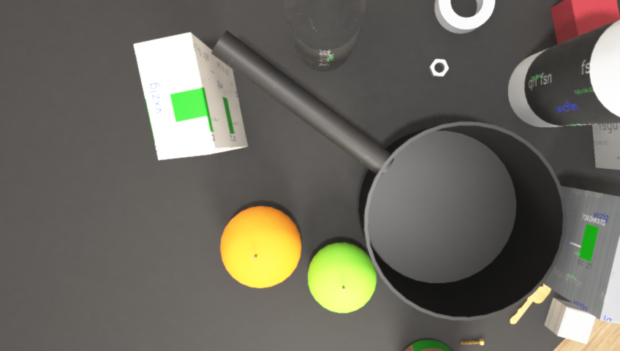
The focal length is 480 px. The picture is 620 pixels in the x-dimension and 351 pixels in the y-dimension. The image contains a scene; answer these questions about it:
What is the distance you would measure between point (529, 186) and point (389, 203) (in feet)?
0.441

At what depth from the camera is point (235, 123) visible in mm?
451

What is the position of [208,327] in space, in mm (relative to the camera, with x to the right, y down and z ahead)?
(-109, 164, 515)

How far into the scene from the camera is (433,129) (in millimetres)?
401

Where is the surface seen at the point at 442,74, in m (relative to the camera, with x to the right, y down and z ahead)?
(0.133, -0.102, 0.482)

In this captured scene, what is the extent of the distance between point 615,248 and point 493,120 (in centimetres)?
18.1

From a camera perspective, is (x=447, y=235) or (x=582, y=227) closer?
(x=582, y=227)

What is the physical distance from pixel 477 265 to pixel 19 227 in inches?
19.14

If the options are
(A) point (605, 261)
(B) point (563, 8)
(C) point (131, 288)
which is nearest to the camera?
(A) point (605, 261)

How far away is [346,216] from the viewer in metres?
0.503

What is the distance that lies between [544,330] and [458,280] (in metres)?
0.107

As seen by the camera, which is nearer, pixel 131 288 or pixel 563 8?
pixel 563 8

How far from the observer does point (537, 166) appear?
417 mm

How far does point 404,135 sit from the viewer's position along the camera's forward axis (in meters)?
0.496

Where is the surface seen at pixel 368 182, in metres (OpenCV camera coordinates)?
(0.054, 0.006, 0.440)

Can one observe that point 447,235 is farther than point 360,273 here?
Yes

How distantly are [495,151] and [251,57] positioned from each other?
0.867 feet

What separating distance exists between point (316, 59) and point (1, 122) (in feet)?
1.127

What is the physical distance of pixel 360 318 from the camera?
0.511 metres

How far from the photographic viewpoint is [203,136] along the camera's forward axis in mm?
342

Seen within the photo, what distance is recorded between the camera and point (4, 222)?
20.18 inches

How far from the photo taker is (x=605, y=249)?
0.365 meters

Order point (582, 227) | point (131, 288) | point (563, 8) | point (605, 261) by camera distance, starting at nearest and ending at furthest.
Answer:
point (605, 261) → point (582, 227) → point (563, 8) → point (131, 288)
